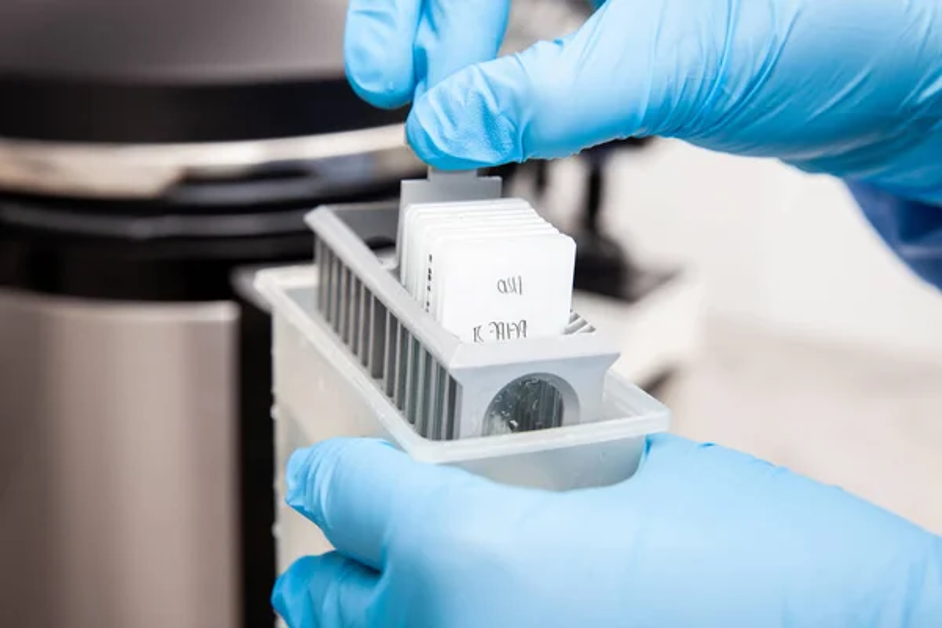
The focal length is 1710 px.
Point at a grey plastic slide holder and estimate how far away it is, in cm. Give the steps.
Location: (432, 350)
Endpoints: (306, 219), (598, 419)
Size in pixels = √((598 - 306)² + (419 - 219)²) = 354 px
Actual size ≈ 6.6 cm
Depth = focal length · actual size / size in pixels = 1710 · 6.6 / 354 = 31.9 cm
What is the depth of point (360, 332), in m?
0.34
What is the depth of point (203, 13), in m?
0.44
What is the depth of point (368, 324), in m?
0.34
